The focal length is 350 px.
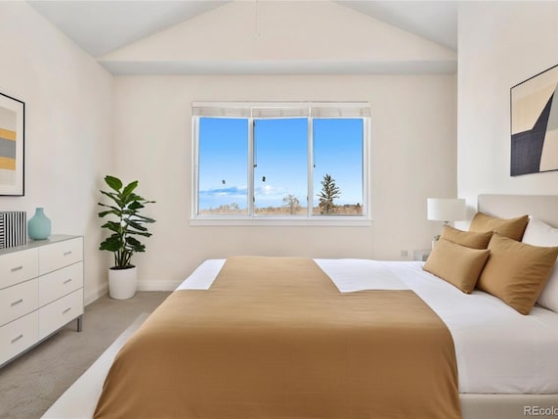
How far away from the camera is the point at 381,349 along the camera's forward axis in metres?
1.44

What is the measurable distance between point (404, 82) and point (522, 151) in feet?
7.32

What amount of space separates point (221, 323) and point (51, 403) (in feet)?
4.08

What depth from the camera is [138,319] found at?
3269 millimetres

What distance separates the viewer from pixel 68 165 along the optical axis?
3.49 meters

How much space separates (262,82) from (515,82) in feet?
8.85

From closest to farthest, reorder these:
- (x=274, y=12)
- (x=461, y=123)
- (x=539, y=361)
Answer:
1. (x=539, y=361)
2. (x=461, y=123)
3. (x=274, y=12)

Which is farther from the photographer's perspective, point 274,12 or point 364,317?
point 274,12

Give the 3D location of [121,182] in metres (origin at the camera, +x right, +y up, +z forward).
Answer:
(-1.82, 0.31, 4.06)

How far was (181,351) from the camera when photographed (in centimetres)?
143

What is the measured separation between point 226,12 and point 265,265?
2.94 m

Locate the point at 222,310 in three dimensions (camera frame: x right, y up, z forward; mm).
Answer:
(-270, -481, 1675)

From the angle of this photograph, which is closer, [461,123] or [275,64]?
[461,123]

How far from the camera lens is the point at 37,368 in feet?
7.65

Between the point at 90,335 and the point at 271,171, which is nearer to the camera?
the point at 90,335

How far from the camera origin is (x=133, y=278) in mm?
3995

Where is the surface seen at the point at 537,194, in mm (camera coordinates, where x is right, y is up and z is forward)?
(1676, 98, 2307)

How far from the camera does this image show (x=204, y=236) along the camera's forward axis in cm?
438

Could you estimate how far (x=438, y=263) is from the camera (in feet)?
7.95

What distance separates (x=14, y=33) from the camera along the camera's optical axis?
2.75 metres

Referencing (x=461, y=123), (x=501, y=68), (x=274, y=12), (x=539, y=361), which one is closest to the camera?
(x=539, y=361)

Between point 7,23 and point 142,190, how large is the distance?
209cm

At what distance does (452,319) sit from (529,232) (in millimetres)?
941
